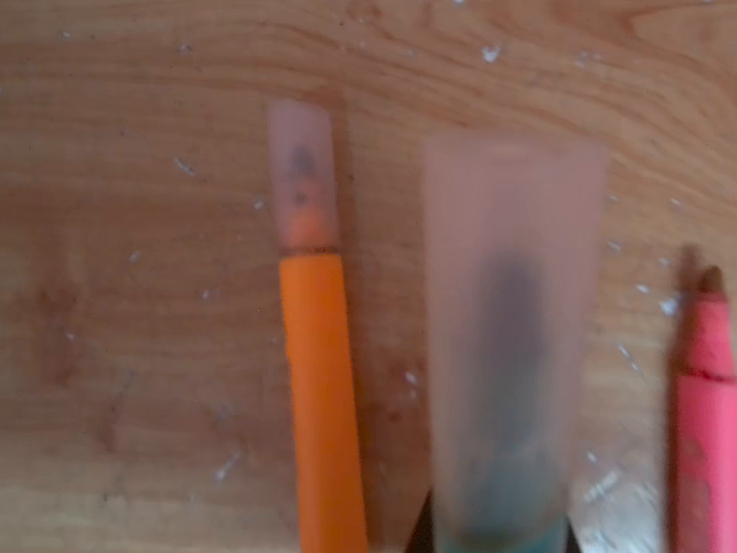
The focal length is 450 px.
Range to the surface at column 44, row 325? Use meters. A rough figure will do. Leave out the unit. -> 0.15
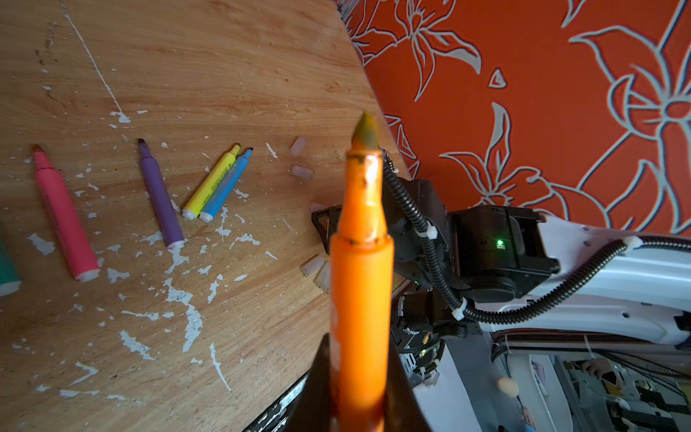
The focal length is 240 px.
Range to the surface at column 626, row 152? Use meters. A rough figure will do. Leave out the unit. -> 0.45
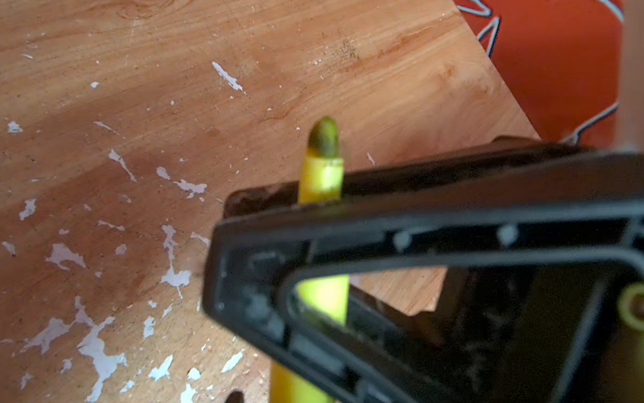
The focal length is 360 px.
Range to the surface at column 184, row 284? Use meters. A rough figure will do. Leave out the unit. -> 0.21
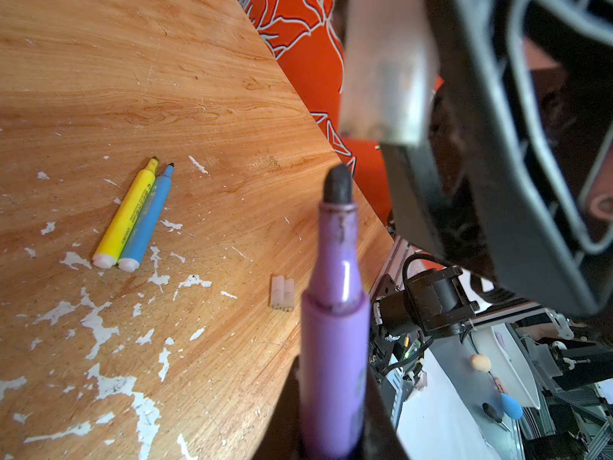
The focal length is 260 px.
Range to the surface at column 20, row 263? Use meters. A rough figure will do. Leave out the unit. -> 0.20
